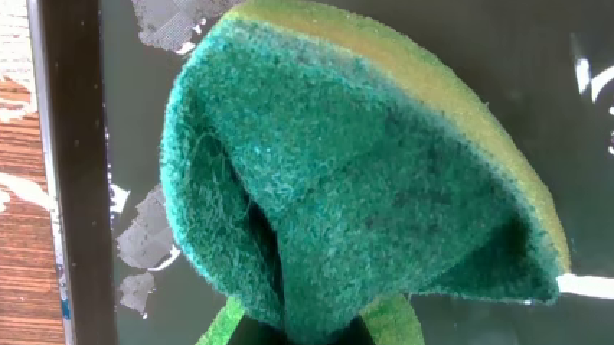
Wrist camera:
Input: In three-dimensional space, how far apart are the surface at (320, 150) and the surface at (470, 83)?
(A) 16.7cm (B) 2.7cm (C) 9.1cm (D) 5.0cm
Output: (C)
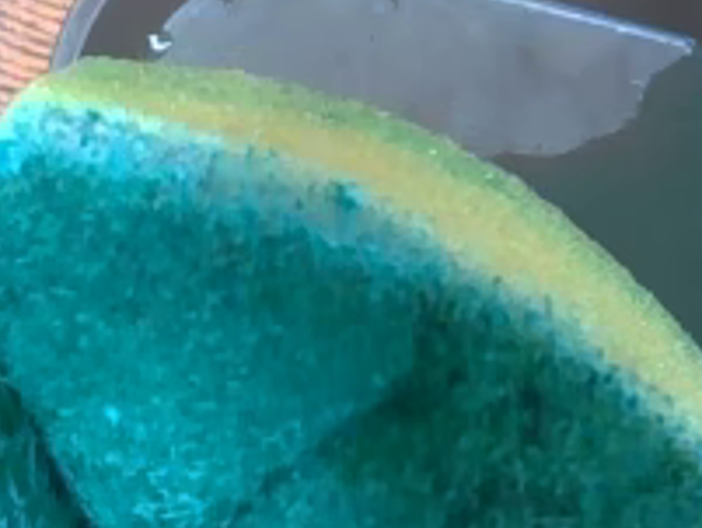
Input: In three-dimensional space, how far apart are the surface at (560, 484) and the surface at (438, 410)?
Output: 0.8cm.
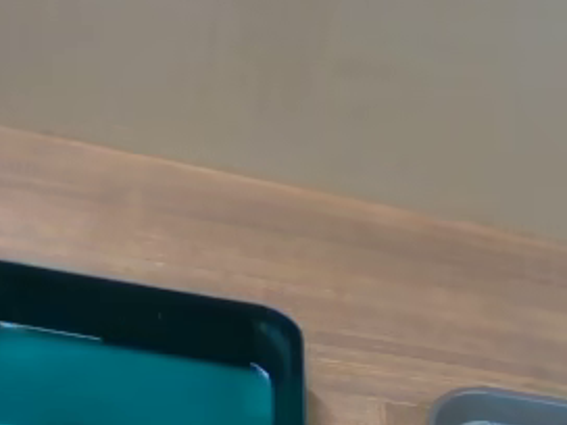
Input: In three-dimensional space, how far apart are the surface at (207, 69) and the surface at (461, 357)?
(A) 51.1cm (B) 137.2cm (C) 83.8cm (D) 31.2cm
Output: (D)
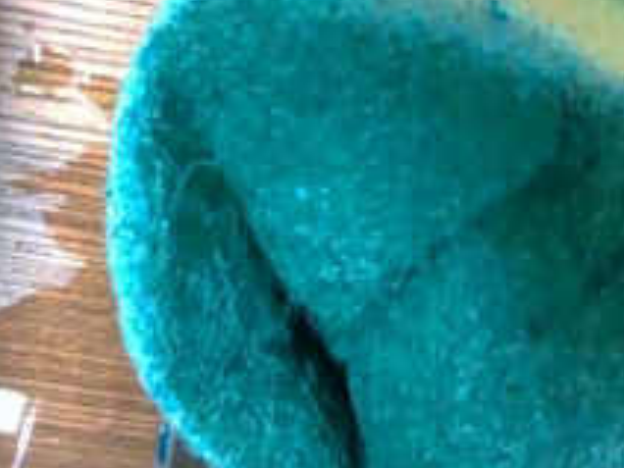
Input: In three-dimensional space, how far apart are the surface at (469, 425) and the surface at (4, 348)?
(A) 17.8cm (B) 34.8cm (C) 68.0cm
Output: (A)
